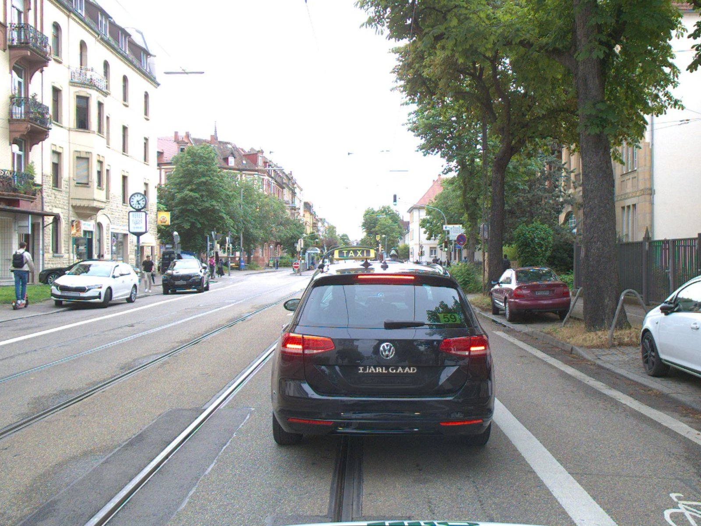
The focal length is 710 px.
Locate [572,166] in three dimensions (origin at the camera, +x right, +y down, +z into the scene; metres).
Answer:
(13.80, -5.72, 43.27)

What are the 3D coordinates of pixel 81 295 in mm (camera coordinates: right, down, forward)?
(-8790, 1019, 23620)

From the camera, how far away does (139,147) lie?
182 ft

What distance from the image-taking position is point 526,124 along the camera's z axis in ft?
80.1

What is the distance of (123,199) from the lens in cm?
5156

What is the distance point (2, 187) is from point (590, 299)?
30.0 metres

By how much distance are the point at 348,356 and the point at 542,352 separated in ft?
27.1

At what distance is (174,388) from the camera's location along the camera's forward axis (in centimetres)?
851

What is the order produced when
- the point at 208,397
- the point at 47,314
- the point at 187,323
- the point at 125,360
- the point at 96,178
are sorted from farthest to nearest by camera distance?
the point at 96,178 > the point at 47,314 > the point at 187,323 > the point at 125,360 > the point at 208,397

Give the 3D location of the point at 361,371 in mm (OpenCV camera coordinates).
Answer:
(79, 728, 4966)

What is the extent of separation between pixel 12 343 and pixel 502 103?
16.4 meters

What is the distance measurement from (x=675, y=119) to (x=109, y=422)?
36.5 metres

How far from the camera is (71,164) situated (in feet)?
138

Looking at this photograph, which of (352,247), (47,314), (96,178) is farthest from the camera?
(96,178)

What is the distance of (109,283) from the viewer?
2452 cm

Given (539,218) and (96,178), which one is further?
(96,178)

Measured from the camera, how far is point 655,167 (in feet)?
120

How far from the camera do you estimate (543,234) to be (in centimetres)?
3601

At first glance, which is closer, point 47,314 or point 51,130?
point 47,314

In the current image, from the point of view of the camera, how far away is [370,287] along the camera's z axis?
5059 mm

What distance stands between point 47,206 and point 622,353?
114ft

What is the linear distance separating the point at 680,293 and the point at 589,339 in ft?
11.6

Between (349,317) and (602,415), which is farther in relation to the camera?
(602,415)
